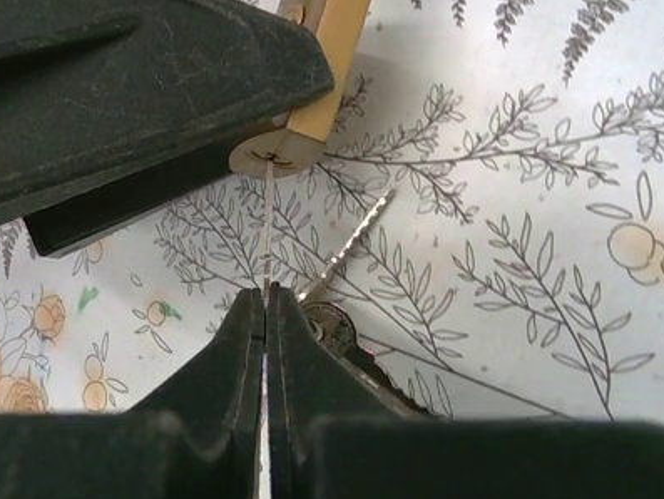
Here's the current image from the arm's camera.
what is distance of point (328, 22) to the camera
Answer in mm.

123 mm

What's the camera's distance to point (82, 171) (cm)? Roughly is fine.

10 cm

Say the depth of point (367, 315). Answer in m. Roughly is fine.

0.17 m

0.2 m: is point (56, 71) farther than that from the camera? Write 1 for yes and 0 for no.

0

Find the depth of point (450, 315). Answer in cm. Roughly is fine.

16 cm

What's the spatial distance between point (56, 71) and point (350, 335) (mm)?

100 mm

